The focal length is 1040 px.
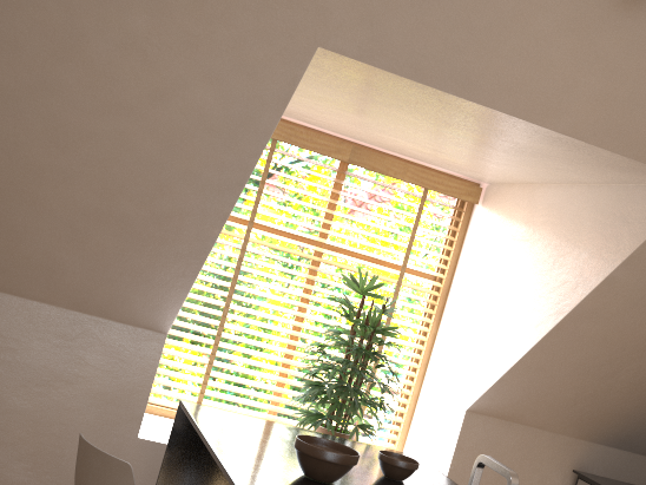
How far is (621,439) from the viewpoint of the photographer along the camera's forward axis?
5.04 metres

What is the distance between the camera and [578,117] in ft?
11.2

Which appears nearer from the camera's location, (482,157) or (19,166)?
(19,166)

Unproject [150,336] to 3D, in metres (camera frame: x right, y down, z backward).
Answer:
(-0.74, 0.40, -4.49)

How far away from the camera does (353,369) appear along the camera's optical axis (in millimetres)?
4883

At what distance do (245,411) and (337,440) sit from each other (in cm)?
128

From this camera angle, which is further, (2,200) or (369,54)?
(2,200)

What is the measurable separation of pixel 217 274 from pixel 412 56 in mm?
2142

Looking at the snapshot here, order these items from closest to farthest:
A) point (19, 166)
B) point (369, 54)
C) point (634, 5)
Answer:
point (634, 5) < point (369, 54) < point (19, 166)

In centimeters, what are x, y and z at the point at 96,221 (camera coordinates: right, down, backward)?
(-85, -8, -394)

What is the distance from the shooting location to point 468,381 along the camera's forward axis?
495 centimetres

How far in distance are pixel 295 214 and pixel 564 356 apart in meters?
1.51

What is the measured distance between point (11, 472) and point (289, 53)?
225 centimetres

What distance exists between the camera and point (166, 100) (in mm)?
3443

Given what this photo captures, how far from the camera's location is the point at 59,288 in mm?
4286

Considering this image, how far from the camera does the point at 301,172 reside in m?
5.32

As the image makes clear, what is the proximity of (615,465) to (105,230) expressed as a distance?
9.17 feet

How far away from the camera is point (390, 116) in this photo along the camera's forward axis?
415 centimetres

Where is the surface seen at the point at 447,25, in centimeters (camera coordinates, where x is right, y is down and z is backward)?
(37, -65, -314)

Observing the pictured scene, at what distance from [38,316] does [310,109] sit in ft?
4.77

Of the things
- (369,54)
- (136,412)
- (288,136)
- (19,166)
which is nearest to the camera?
(369,54)

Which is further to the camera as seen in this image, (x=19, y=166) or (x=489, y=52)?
(x=19, y=166)

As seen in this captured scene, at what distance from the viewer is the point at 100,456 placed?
3.00 m
